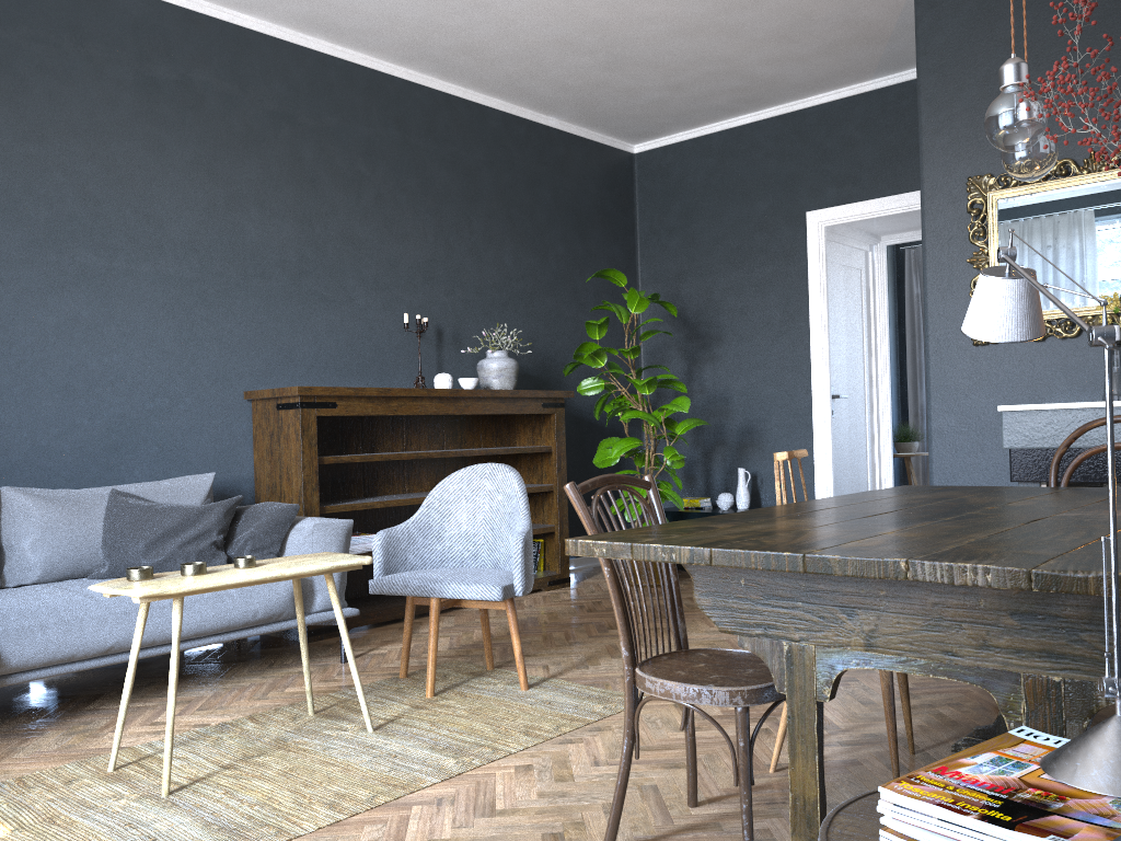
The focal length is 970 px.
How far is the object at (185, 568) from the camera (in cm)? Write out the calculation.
Opposite edges: (126, 575), (255, 561)
Physical size ~ 37.8 cm
Size in the image = sqrt((255 - 126)**2 + (575 - 561)**2) = 130 px
Depth = focal length * physical size / size in the image = 970 * 37.8 / 130 = 282.0 cm
